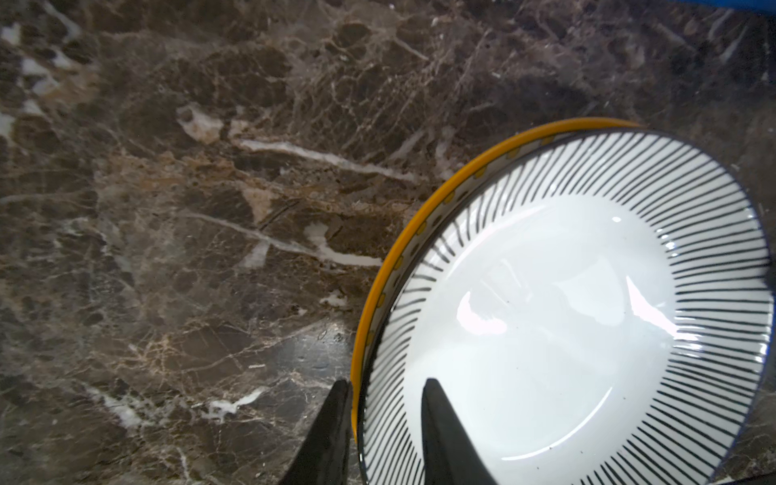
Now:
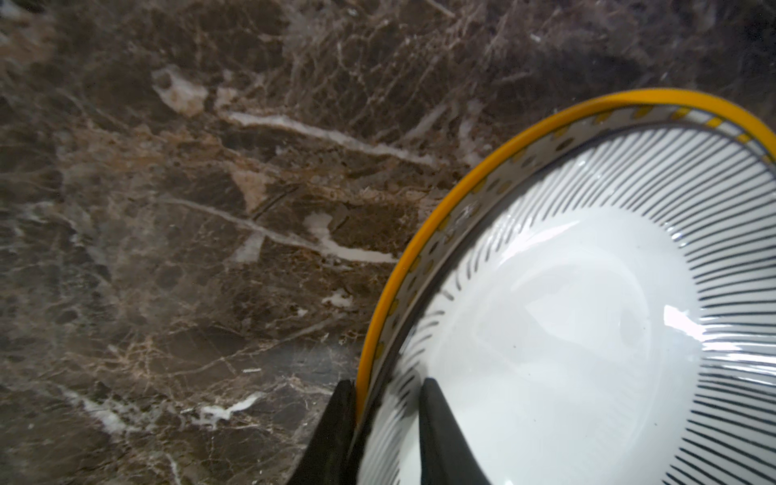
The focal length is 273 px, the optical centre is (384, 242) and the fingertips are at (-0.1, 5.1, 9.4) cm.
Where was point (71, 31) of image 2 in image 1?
[112, 77]
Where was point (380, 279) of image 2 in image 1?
[371, 280]
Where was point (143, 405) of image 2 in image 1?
[158, 400]
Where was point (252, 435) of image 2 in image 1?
[256, 428]
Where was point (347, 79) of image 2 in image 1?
[340, 111]
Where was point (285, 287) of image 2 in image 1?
[287, 289]
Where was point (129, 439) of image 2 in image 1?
[143, 433]
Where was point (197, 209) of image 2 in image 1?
[211, 222]
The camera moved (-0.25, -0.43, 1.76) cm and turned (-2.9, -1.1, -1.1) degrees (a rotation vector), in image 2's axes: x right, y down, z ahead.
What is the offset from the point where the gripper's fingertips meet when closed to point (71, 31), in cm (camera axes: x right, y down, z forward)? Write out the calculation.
Same point in image 1: (112, 77)
Lens distortion: small
Without the rotation = (112, 77) rotated by (2.9, 1.1, 1.1) degrees = (117, 56)
Parallax in x = 117 - 71 = 46 px
Pixels from centre = 117 - 384 = -267 px
Depth = (focal length · move right - pixels from centre · move ahead) / parallax = (273 · (-0.25) - (-267) · 1.76) / 46 = (-68.25 - (-469.92)) / 46 = 401.67 / 46 = 8.7 cm
Right of the camera ≈ -10.1 cm
Down from the camera ≈ -6.3 cm
From the fingertips = (right, down, depth) - fingertips = (-10.1, -6.3, 8.7) - (-0.1, 5.1, 9.4) = (-10.0, -11.4, -0.7) cm
Between the fingers? no
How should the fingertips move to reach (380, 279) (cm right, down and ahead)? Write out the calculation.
Same point in image 1: (371, 280)
Lens distortion: small
Without the rotation = (371, 280) rotated by (2.9, 1.1, 1.1) degrees = (376, 266)
Parallax in y = 266 - 279 = -13 px
Pixels from centre = 266 - 242 = 24 px
Depth = (focal length · move down - pixels from centre · move ahead) / parallax = (273 · (-0.43) - 24 · 1.76) / (-13) = (-117.39 - 42.24) / (-13) = -159.63 / (-13) = 12.3 cm
Right of the camera ≈ -0.2 cm
Down from the camera ≈ 1.5 cm
From the fingertips = (right, down, depth) - fingertips = (-0.2, 1.5, 12.3) - (-0.1, 5.1, 9.4) = (-0.1, -3.6, 2.9) cm
Between the fingers? no
